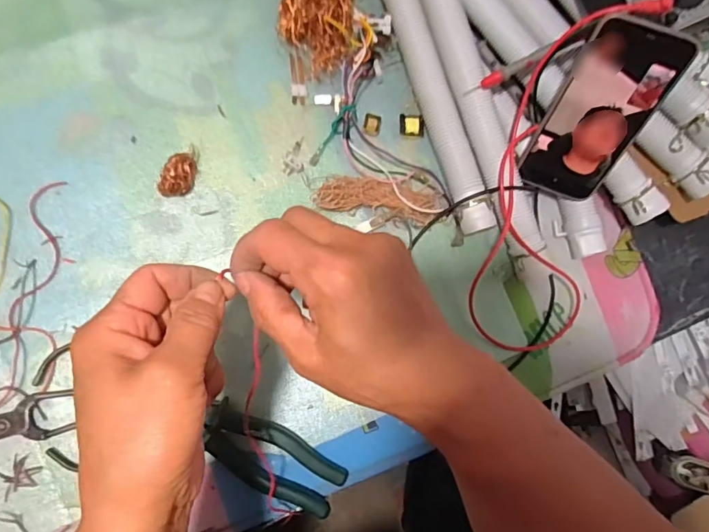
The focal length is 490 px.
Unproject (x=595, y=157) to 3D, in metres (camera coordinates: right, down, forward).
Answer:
(0.215, -0.097, 0.449)

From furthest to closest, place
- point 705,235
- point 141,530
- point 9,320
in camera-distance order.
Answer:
1. point 705,235
2. point 9,320
3. point 141,530

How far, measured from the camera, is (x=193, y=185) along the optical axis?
0.457 meters

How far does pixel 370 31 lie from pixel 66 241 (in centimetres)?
33.5

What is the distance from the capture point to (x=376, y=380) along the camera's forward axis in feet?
0.745

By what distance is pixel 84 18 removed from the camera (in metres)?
0.462

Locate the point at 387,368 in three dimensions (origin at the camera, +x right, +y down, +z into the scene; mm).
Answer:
(15, 48, 226)

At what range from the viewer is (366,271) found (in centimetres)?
22.2

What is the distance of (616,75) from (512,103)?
97 mm

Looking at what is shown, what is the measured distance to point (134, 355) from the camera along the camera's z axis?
0.216m

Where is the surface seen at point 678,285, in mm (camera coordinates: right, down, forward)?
(342, 21, 530)

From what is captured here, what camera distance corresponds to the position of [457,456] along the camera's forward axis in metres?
0.242

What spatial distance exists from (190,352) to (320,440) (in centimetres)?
26.1

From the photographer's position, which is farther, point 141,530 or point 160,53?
point 160,53

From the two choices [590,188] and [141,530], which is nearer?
[141,530]

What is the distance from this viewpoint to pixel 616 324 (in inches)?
19.99

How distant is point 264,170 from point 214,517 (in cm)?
32.0

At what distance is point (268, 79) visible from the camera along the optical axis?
47.9 centimetres

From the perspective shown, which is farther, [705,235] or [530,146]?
[705,235]

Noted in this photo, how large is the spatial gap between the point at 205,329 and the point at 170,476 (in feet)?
0.212

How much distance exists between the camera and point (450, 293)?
0.480 meters

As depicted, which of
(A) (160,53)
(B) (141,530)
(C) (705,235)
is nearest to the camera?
(B) (141,530)

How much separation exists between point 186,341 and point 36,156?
343mm
